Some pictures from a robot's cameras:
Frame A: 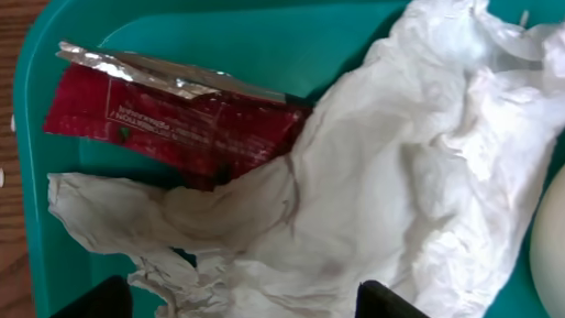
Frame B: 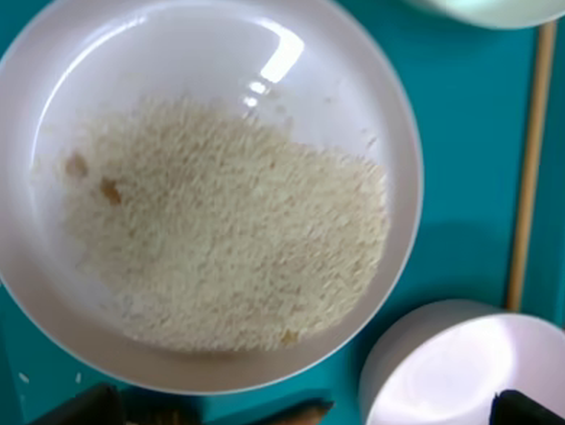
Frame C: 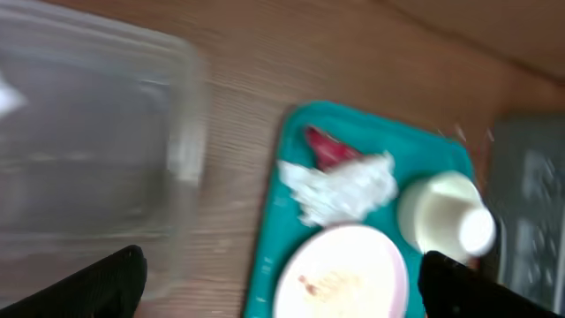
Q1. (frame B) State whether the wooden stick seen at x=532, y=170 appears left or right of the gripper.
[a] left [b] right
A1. b

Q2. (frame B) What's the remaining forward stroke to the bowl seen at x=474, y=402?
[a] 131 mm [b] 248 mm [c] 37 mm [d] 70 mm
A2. a

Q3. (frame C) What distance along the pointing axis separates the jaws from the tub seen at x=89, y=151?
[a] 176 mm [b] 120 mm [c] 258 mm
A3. a

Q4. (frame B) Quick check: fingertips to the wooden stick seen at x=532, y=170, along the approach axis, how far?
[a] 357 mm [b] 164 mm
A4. b

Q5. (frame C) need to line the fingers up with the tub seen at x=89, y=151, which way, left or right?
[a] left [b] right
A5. a

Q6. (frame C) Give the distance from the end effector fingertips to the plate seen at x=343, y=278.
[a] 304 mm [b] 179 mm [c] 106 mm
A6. a

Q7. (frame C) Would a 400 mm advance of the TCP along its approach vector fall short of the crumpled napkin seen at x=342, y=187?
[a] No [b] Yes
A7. a

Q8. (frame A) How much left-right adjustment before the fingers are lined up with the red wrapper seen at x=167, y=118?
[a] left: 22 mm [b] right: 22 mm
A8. a

